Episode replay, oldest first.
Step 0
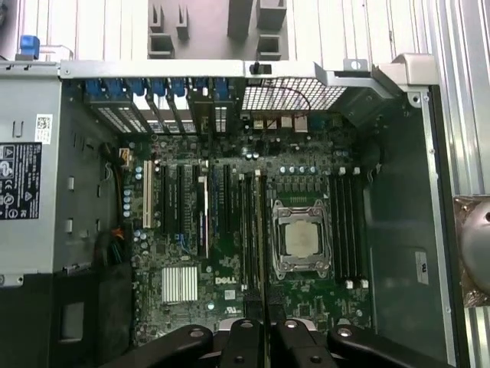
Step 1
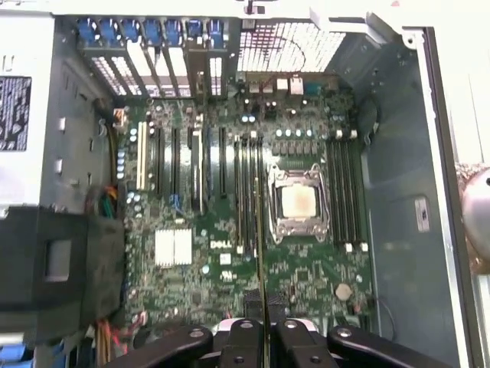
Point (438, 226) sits 0.266 m from the camera.
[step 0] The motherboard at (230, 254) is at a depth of 0.396 m.
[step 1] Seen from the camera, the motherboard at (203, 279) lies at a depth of 0.372 m.
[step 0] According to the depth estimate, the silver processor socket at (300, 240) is 0.397 m from the camera.
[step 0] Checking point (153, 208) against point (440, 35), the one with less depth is point (153, 208).
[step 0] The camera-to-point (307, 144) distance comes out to 0.422 m.
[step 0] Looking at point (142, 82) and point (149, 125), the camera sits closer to point (142, 82).
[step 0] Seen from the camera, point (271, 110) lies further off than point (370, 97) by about 0.076 m.
